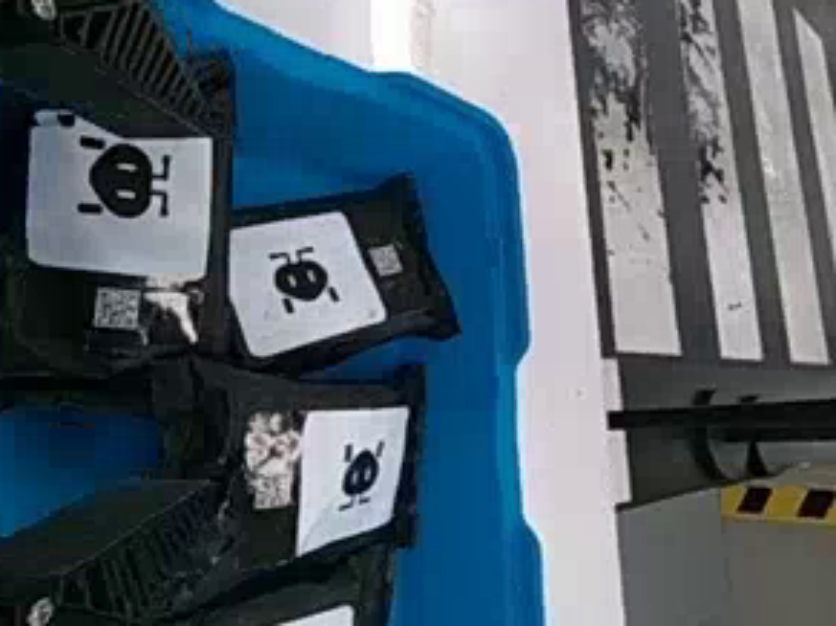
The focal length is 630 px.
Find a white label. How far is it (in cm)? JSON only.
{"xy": [303, 291], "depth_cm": 26.7}
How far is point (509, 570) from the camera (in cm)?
27.9
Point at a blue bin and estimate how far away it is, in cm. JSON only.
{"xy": [346, 127], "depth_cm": 28.8}
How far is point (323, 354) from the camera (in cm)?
26.8
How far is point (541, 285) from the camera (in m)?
0.439
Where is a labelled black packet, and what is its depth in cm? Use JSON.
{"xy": [314, 607], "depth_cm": 24.8}
